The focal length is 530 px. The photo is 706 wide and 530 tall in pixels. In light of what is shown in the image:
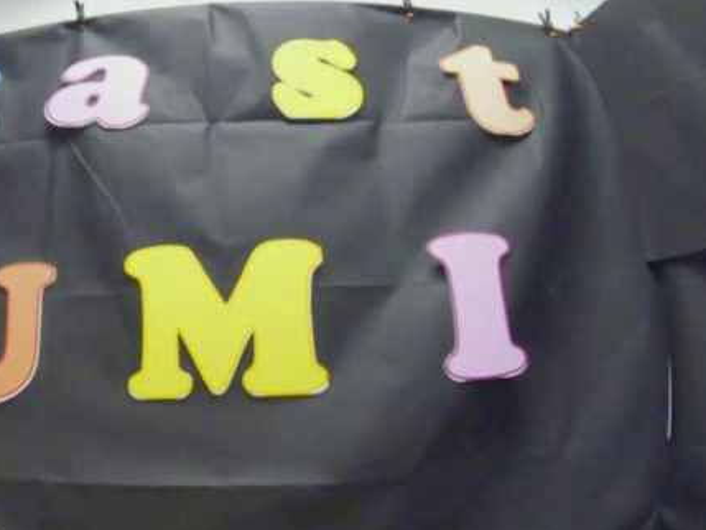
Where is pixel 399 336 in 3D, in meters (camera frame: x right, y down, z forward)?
(0.084, 0.142, 0.938)

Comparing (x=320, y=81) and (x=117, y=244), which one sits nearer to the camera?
(x=117, y=244)

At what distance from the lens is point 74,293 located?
0.884 metres

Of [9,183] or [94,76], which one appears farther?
[94,76]

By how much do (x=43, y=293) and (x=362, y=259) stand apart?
23.83 inches

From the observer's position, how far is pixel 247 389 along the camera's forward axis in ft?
2.874

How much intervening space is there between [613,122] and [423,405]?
88.1cm

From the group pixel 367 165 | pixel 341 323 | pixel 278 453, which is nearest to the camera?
pixel 278 453

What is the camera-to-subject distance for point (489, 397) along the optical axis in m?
0.933

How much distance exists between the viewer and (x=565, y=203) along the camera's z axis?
106.5 cm

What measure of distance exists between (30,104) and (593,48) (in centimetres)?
134.7

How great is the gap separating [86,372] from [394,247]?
623mm

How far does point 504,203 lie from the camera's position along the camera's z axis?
104.2cm

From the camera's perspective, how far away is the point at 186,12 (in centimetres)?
108.9

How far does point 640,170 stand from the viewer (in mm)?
1044

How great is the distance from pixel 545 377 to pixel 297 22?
102.0 cm

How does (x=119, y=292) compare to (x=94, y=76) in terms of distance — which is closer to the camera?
(x=119, y=292)

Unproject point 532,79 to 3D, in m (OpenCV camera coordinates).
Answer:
(0.461, -0.524, 1.168)

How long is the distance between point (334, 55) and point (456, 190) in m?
0.434

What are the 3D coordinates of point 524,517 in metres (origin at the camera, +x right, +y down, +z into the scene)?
(0.362, 0.524, 0.876)

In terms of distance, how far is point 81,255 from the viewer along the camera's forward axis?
907 millimetres

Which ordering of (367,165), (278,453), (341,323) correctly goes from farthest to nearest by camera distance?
(367,165), (341,323), (278,453)

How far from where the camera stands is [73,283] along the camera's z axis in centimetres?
89.0
